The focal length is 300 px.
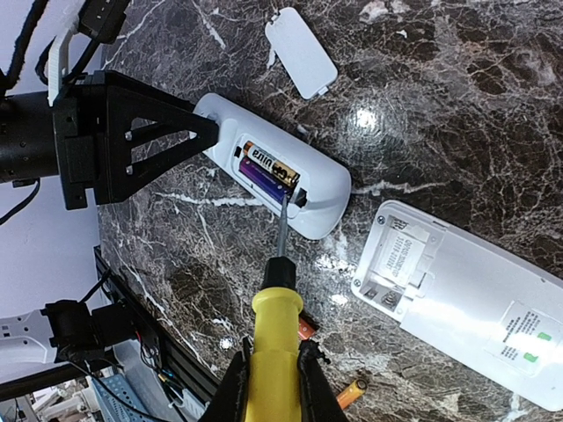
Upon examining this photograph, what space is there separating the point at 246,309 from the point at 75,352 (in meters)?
0.281

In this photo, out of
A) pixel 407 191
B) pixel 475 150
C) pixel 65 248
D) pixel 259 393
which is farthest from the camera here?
pixel 65 248

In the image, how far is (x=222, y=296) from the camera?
256mm

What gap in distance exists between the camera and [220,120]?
193 mm

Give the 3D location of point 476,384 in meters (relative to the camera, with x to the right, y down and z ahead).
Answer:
(0.110, 0.094, 0.118)

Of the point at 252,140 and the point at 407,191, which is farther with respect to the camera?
the point at 252,140

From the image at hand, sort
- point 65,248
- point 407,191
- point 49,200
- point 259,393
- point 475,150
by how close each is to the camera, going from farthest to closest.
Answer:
point 65,248 > point 49,200 > point 407,191 > point 475,150 > point 259,393

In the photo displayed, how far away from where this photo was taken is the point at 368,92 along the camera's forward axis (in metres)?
0.144

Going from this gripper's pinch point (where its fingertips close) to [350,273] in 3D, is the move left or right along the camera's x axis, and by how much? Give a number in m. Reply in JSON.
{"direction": "right", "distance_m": 0.044}

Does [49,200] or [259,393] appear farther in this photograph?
[49,200]

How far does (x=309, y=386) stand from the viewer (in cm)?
6.8

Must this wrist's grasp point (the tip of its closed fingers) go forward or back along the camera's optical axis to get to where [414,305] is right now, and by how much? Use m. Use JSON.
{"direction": "forward", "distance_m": 0.033}

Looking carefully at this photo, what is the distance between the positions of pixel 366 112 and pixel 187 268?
0.224m

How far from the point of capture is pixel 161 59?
0.278m

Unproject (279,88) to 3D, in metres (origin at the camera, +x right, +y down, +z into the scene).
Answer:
(0.004, -0.079, 0.182)

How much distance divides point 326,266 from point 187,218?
0.495 ft

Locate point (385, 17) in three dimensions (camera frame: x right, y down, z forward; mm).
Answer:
(59, -102, 128)

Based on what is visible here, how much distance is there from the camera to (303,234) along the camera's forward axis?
166 millimetres

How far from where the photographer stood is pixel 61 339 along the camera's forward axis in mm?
302

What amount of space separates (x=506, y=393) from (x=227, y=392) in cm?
15.0

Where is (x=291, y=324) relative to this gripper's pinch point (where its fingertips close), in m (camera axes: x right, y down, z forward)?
(0.006, -0.013, 0.004)

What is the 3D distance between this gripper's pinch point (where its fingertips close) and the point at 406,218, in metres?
0.085

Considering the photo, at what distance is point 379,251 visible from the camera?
0.454 ft

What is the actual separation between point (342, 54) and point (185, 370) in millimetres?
383

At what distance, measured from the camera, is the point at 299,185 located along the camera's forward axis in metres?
0.158

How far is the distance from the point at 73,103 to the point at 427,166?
0.570ft

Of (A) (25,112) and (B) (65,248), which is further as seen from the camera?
(B) (65,248)
